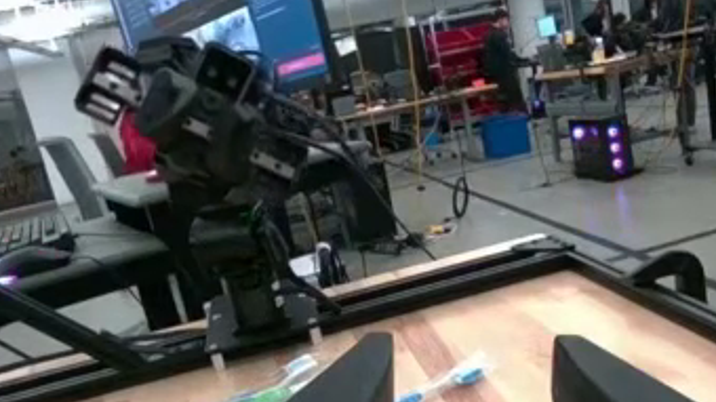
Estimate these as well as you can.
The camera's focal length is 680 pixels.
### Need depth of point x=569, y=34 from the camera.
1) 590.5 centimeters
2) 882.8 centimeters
1)

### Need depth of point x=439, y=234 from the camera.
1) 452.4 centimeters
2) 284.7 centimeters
1)

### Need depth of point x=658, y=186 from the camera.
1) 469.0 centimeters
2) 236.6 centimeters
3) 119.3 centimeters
1)

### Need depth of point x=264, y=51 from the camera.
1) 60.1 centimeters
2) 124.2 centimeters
2)

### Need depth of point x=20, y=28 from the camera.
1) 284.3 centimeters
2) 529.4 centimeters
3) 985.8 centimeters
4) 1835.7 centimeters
2)

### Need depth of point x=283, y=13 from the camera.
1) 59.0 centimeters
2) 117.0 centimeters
2)

